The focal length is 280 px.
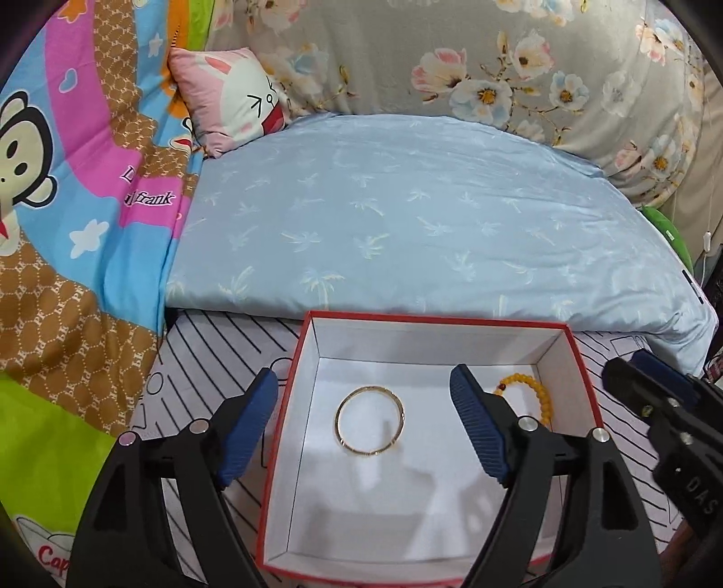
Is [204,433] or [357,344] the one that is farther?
[357,344]

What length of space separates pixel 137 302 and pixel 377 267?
0.903 feet

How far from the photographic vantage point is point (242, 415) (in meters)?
0.079

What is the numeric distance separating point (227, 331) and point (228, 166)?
0.419 metres

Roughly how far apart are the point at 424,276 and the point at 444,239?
0.077m

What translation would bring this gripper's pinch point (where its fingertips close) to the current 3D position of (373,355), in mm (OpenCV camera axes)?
(11, 19, 108)

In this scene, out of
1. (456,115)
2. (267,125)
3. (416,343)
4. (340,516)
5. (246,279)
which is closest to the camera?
(340,516)

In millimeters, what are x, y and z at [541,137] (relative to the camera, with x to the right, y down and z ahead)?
(665, -580, 751)

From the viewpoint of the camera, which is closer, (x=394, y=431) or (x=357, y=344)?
(x=394, y=431)

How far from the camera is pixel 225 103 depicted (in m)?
0.513

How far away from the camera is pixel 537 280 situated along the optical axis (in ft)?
0.922

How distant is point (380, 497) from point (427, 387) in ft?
0.337

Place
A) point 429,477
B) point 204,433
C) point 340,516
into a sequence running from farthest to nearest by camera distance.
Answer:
point 429,477 > point 340,516 > point 204,433

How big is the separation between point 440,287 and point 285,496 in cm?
22.8

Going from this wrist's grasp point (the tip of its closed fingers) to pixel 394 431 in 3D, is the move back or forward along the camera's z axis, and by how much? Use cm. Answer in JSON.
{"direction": "forward", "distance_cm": 7.1}

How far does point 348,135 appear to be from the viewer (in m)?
0.654

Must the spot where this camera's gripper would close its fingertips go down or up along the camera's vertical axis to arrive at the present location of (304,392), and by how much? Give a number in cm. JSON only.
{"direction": "down", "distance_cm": 4.1}

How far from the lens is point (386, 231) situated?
1.092ft

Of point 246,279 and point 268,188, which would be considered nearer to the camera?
point 246,279

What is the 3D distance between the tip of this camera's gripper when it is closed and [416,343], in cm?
10.4

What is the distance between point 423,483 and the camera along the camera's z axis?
0.170 m

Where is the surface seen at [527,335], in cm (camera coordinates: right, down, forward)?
(14.3, 3.6, 20.9)

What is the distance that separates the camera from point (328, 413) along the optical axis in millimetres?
212

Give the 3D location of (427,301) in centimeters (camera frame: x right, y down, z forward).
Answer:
(6.2, 0.7, 25.6)

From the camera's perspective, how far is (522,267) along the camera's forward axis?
0.296m

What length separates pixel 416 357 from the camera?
0.777 ft

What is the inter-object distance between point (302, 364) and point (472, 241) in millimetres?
257
